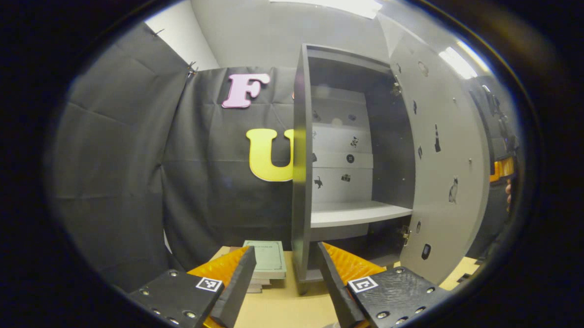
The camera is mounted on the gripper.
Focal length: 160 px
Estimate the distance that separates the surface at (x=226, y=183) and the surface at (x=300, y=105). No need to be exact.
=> 61cm
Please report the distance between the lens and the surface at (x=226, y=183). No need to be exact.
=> 80cm
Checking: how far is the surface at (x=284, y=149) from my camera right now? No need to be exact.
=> 85cm
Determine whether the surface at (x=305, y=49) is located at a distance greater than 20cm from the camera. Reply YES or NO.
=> YES
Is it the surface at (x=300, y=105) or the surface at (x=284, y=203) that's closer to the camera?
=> The surface at (x=300, y=105)
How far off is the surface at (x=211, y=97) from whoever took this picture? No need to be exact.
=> 86cm
